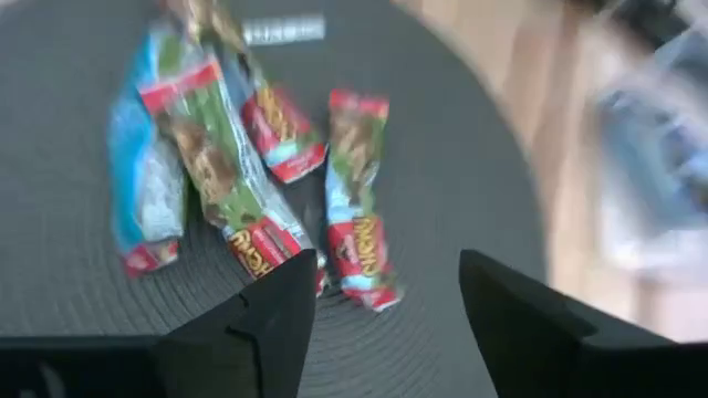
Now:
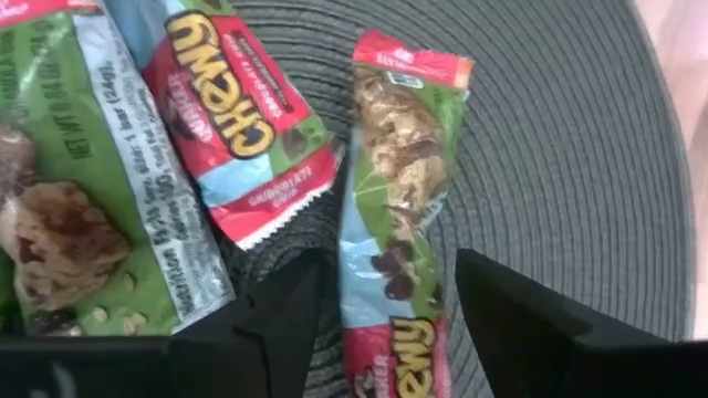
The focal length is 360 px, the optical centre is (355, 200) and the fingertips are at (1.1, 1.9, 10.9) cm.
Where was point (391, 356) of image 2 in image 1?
[353, 235]
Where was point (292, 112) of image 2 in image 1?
[304, 127]
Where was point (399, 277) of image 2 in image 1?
[354, 197]
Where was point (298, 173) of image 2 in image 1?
[308, 154]
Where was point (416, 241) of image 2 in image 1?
[363, 182]
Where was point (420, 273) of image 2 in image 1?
[365, 196]
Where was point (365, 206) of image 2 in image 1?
[337, 166]
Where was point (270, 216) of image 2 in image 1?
[296, 172]
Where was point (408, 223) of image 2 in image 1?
[358, 173]
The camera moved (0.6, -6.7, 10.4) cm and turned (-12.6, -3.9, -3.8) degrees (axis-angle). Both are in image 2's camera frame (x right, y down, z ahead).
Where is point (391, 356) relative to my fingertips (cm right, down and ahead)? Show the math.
Same point in image 1: (353, 235)
Lens distortion: small
Corrected for the turn = (353, 235) rotated by (12.6, 3.9, 3.8) degrees = (378, 156)
Shift in y = 156 - 356 = -200 px
Pixels from centre = 156 - 200 = -44 px
Depth = (focal length · move down - pixels from centre · move ahead) / shift = (360 · (-6.7) - (-44) · 10.4) / (-200) = (-2412 - (-457.6)) / (-200) = -1954.4 / (-200) = 9.8 cm
Right of the camera = (x - centre x) · depth / focal length = (391 - 355) · 9.8 / 360 = 1.0 cm
Down from the camera = (y - centre y) · depth / focal length = (356 - 200) · 9.8 / 360 = 4.2 cm
From the fingertips = (right, down, depth) - fingertips = (1.0, 4.2, 9.8) - (1.1, 1.9, 10.9) = (-0.1, 2.3, -1.1) cm
If I closed now, would that point be between the fingertips? no
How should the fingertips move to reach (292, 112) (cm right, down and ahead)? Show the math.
Same point in image 1: (304, 127)
Lens distortion: small
Corrected for the turn = (304, 127) rotated by (12.6, 3.9, 3.8) degrees = (334, 37)
Shift in y = 37 - 112 = -75 px
Pixels from centre = 37 - 200 = -163 px
Depth = (focal length · move down - pixels from centre · move ahead) / shift = (360 · (-6.7) - (-163) · 10.4) / (-75) = (-2412 - (-1695.2)) / (-75) = -716.8 / (-75) = 9.6 cm
Right of the camera = (x - centre x) · depth / focal length = (292 - 355) · 9.6 / 360 = -1.7 cm
Down from the camera = (y - centre y) · depth / focal length = (112 - 200) · 9.6 / 360 = -2.3 cm
From the fingertips = (right, down, depth) - fingertips = (-1.7, -2.3, 9.6) - (1.1, 1.9, 10.9) = (-2.8, -4.2, -1.3) cm
If I closed now, would that point be between the fingertips? no
